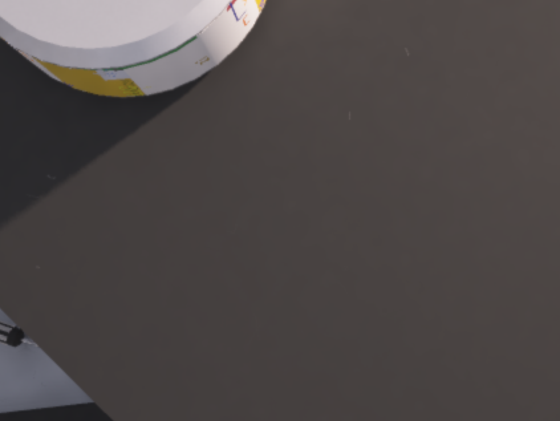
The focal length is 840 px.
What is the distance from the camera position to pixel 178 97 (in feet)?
0.803

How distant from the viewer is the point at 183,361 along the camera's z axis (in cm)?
23.4

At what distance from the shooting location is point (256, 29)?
0.804 feet

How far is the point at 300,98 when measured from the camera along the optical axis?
241 mm

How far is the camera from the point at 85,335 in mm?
238
